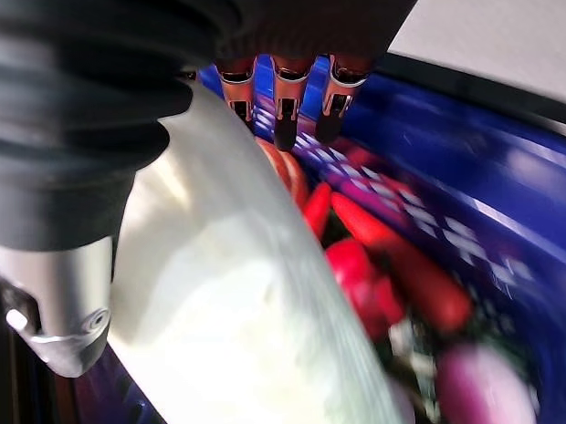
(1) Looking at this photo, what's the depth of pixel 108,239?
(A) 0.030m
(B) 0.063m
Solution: (B) 0.063m
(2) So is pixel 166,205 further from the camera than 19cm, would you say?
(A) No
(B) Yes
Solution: (A) No
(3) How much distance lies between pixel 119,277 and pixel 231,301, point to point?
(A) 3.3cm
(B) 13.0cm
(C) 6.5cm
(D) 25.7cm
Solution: (A) 3.3cm
